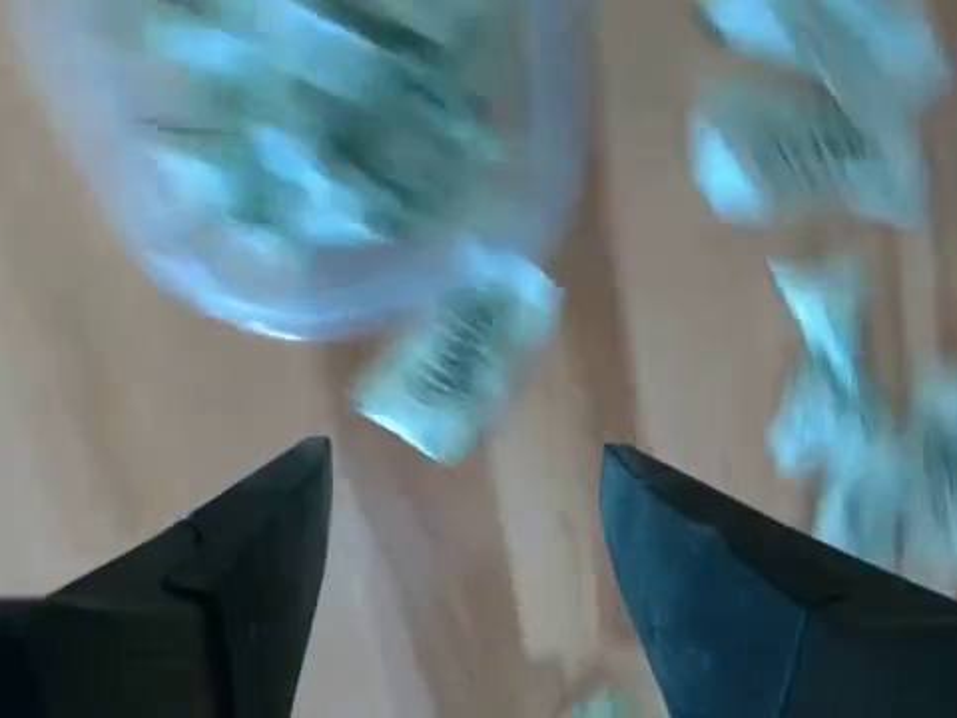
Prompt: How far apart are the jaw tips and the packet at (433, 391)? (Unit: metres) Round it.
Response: 0.08 m

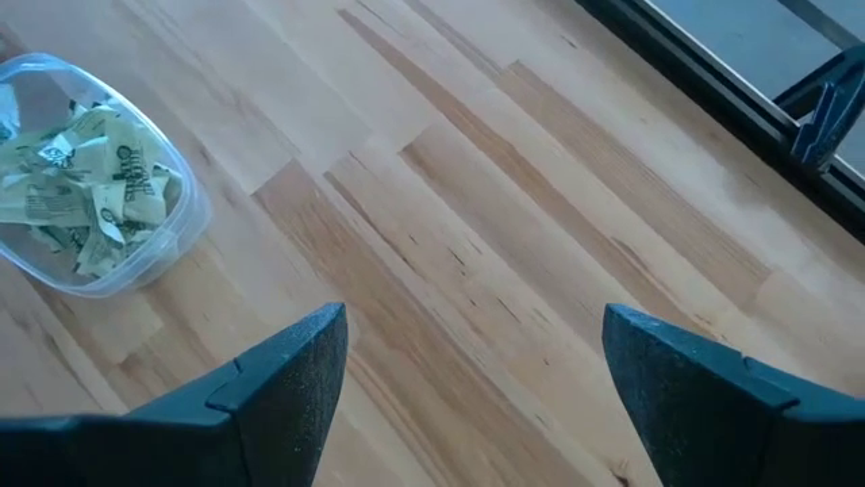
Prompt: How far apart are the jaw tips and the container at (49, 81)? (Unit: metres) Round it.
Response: 0.36 m

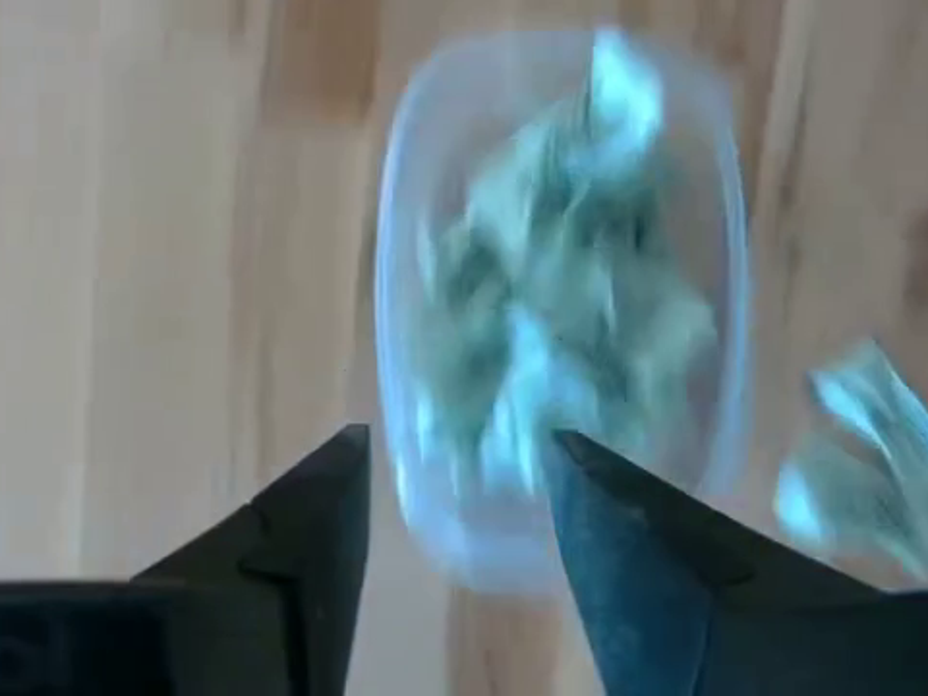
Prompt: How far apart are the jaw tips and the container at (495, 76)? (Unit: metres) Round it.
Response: 0.15 m

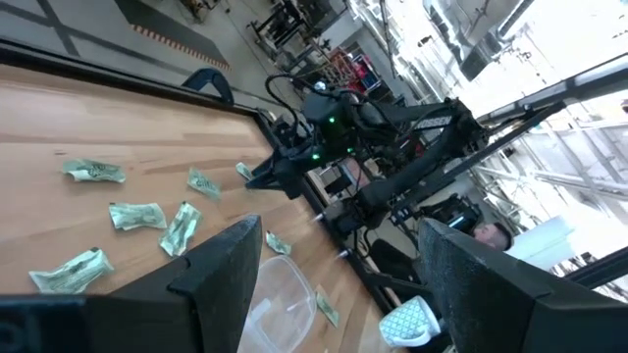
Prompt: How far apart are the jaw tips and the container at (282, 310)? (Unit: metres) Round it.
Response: 0.36 m

